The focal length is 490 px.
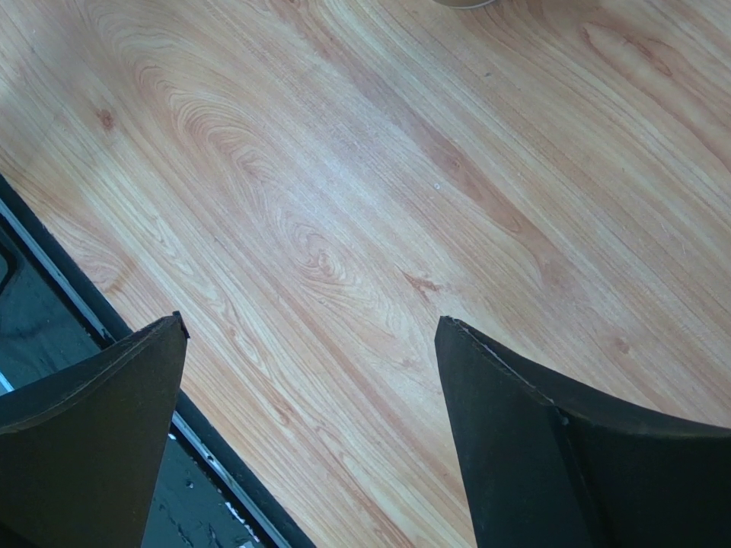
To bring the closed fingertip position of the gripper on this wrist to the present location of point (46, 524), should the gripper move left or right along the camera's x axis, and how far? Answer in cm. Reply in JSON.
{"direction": "left", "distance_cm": 3.1}

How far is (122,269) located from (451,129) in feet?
0.886

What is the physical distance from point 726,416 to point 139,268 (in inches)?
15.12

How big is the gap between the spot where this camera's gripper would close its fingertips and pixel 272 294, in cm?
19.7

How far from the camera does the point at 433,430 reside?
1.069 feet

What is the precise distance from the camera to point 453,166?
0.947 ft

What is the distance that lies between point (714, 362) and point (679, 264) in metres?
0.055

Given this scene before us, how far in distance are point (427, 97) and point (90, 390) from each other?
0.250 meters

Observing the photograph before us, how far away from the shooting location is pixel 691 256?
26.6 centimetres

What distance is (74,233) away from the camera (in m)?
0.380

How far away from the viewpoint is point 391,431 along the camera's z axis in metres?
0.334

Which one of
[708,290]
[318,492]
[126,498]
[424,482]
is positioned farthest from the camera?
[318,492]

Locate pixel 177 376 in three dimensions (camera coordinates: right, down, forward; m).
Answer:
(-0.055, 0.030, 0.137)

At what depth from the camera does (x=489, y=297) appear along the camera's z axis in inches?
11.75

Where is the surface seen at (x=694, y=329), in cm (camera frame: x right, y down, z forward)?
(16.9, 2.9, 27.3)

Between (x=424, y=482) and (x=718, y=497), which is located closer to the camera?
(x=718, y=497)

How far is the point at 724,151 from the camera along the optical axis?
0.253m

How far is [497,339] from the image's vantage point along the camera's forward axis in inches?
11.89

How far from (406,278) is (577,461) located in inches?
9.35

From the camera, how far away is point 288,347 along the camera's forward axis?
34.4cm

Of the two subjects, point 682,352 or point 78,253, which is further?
point 78,253

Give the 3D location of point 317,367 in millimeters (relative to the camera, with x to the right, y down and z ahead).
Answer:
(-34, 65, 340)

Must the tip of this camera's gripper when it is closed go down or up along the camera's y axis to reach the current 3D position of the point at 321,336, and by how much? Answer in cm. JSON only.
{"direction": "down", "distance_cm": 2.6}

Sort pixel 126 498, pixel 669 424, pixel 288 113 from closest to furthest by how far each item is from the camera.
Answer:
pixel 669 424 < pixel 126 498 < pixel 288 113

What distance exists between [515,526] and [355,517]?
11.57 inches

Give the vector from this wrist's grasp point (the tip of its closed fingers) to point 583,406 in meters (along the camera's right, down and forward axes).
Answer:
(0.053, 0.005, -0.064)

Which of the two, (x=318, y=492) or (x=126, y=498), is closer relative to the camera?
(x=126, y=498)
